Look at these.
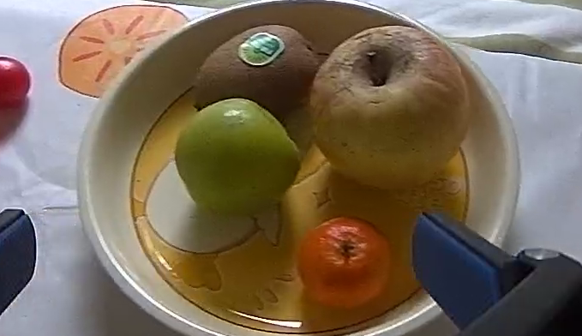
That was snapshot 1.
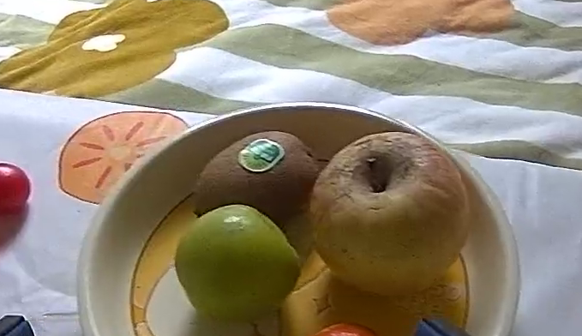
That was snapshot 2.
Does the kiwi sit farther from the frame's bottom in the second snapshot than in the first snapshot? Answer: no
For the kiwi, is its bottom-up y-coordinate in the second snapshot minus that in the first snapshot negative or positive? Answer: negative
